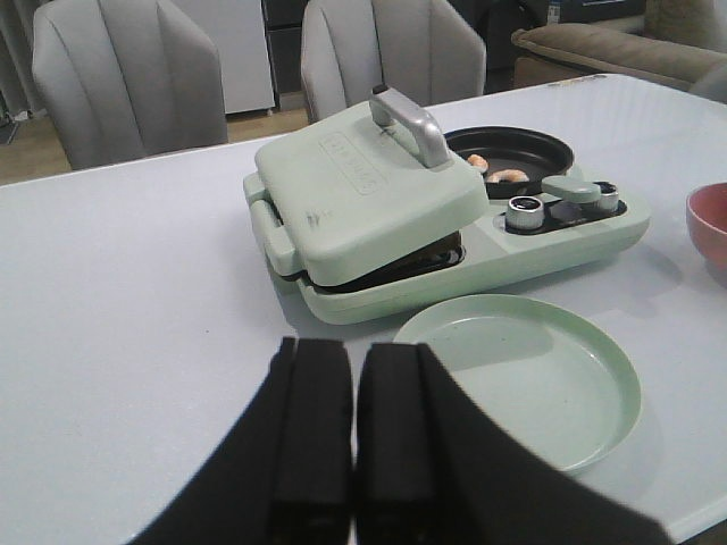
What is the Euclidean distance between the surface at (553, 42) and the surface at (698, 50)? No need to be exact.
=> About 44 cm
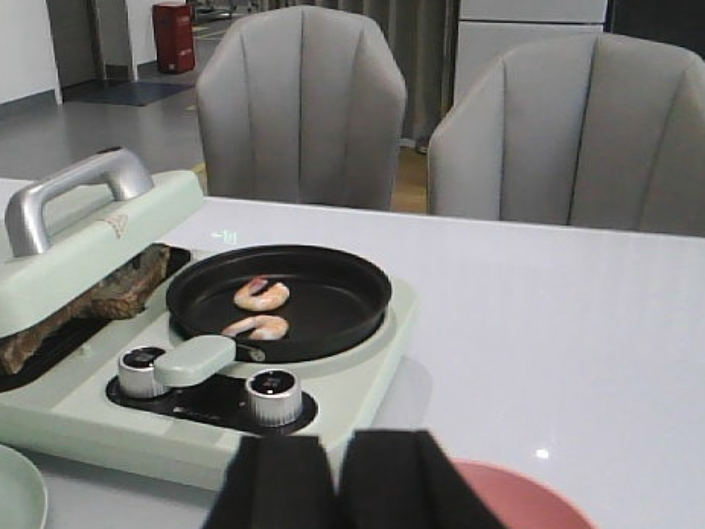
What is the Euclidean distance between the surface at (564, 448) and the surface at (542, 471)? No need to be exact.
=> About 3 cm
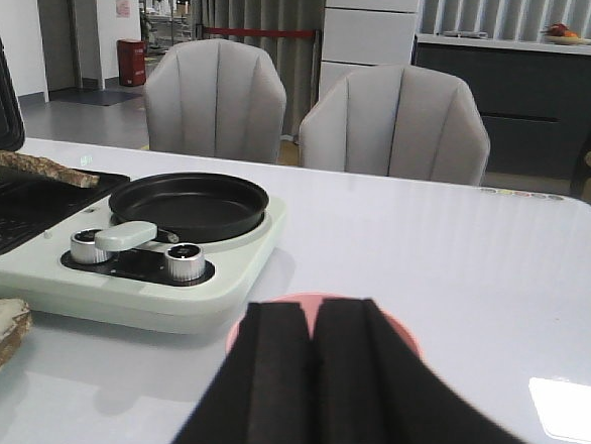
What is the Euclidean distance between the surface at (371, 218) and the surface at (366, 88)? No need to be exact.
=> About 71 cm
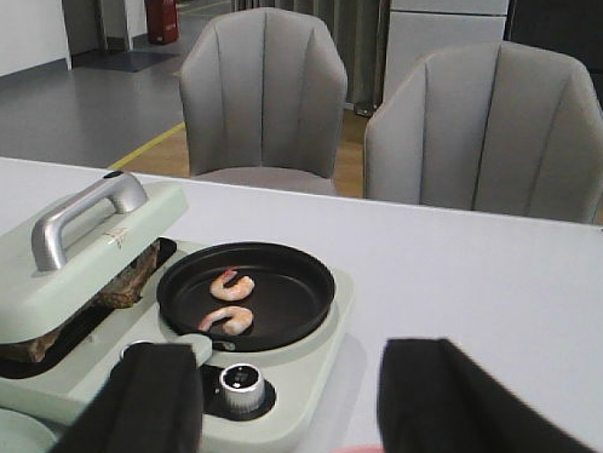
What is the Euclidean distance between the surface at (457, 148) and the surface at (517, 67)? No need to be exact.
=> About 20 cm
